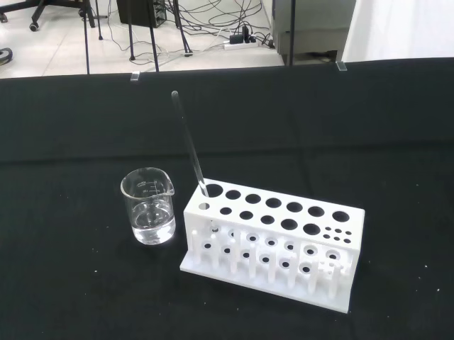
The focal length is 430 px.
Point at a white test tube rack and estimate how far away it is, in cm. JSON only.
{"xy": [287, 246], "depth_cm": 56.0}
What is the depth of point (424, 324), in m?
0.538
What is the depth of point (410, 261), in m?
0.610
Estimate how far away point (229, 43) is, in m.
2.877
